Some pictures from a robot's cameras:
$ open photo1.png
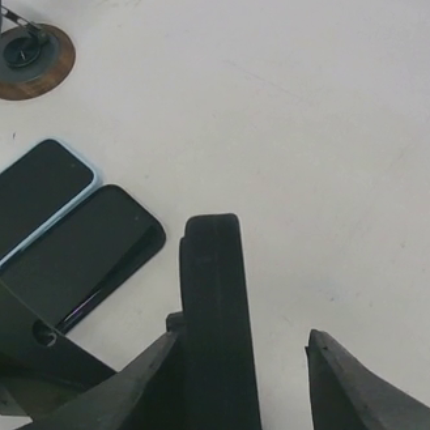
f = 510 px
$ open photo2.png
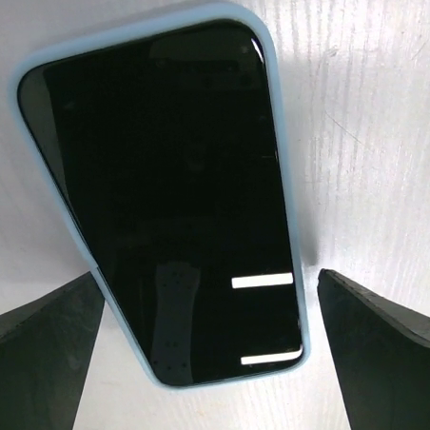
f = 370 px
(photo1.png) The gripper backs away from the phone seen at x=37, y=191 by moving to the right.
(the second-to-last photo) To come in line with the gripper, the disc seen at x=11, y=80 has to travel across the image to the right.
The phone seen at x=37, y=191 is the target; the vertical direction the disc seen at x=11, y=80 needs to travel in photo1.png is down.
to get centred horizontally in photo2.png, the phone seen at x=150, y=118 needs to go right.
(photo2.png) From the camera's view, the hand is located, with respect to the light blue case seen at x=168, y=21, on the right.
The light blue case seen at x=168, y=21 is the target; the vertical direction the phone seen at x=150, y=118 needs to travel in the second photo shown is up.
